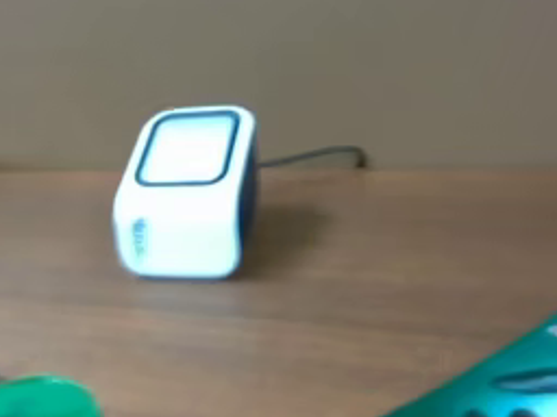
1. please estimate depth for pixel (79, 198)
64.9 cm
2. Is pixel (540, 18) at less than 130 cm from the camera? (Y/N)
Y
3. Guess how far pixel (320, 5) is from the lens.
58.4 cm
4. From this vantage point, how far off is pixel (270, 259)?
51.6 cm
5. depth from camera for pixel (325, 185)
61.6 cm
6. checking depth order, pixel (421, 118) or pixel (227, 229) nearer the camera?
pixel (227, 229)
